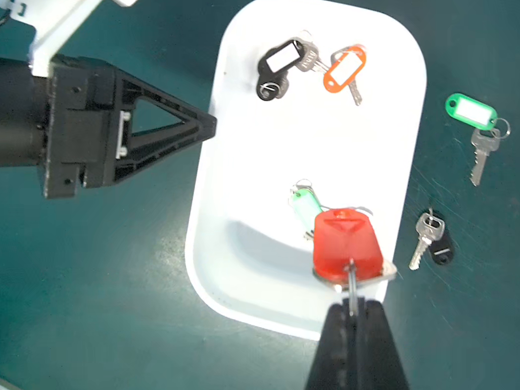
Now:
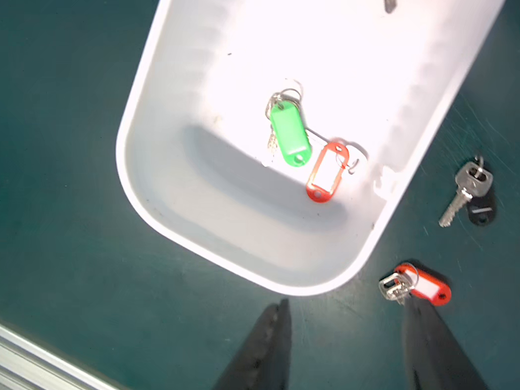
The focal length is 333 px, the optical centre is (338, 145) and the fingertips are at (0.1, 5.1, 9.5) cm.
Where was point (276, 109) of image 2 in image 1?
[295, 197]
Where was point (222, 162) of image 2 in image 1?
[253, 246]
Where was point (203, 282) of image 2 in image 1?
[220, 346]
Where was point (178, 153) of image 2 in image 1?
[226, 247]
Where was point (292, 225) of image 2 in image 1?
[312, 286]
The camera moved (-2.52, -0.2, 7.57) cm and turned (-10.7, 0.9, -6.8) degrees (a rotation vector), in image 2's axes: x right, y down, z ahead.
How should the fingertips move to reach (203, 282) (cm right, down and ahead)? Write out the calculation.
Match in image 1: (220, 346)
Lens distortion: small, but non-square pixels can throw off triangulation
Depth by eye ~ 28.6 cm
Right of the camera ~ -11.6 cm
Down from the camera ~ 11.0 cm
From the fingertips = (right, down, depth) - fingertips = (-11.6, 11.0, 28.6) - (0.1, 5.1, 9.5) = (-11.7, 5.9, 19.1) cm
Between the fingers? no
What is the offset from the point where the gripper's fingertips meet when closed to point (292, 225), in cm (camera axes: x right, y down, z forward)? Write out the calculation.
Match in image 1: (312, 286)
Lens distortion: small, but non-square pixels can throw off triangulation
Depth by eye ~ 25.7 cm
Right of the camera ~ -3.6 cm
Down from the camera ~ 5.8 cm
From the fingertips = (right, down, depth) - fingertips = (-3.6, 5.8, 25.7) - (0.1, 5.1, 9.5) = (-3.7, 0.7, 16.2) cm
Between the fingers? no
